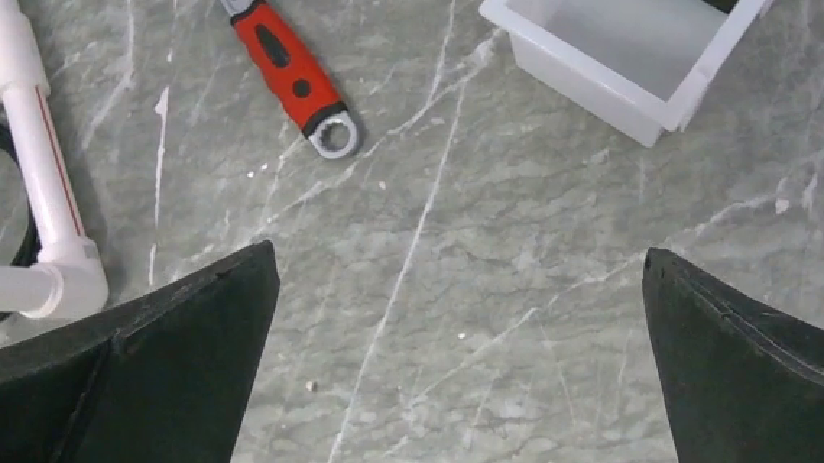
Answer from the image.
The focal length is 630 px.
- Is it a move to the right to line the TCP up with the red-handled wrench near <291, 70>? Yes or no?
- No
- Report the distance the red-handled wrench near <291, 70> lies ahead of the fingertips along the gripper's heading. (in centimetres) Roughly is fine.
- Approximately 24 centimetres
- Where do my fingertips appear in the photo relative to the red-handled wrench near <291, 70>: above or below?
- Below
